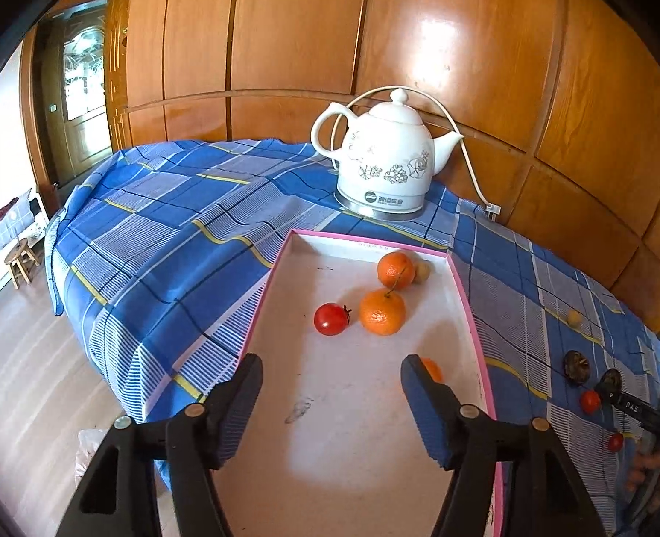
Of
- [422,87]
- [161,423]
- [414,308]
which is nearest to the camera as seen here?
[161,423]

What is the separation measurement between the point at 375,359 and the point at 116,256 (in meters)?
0.35

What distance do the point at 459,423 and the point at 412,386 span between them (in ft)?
0.10

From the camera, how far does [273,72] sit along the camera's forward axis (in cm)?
50.6

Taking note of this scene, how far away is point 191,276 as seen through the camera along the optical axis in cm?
23.2

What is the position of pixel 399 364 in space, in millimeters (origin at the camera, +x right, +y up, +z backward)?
(59, -80, -204)

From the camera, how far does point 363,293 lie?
26.3 cm

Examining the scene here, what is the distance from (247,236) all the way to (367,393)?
21.2cm

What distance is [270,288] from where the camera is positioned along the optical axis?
0.747 feet

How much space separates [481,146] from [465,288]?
0.33 metres

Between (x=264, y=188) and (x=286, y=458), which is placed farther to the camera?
(x=264, y=188)

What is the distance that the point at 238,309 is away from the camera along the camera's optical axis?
0.24 meters

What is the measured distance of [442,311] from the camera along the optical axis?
25.3cm

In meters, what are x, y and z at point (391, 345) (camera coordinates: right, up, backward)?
(0.054, -0.067, -0.218)

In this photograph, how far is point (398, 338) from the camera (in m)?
0.22

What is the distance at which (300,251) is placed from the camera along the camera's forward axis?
29.8cm

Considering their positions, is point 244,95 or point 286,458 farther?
point 244,95

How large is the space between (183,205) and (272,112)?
1.216 ft

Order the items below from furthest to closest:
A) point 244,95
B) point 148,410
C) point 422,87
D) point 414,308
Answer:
point 244,95 → point 422,87 → point 414,308 → point 148,410

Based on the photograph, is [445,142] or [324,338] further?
[445,142]

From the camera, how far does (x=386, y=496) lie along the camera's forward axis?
12.2cm

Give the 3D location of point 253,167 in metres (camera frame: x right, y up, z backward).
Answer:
(-0.159, 0.213, -0.508)

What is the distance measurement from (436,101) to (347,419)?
1.655ft
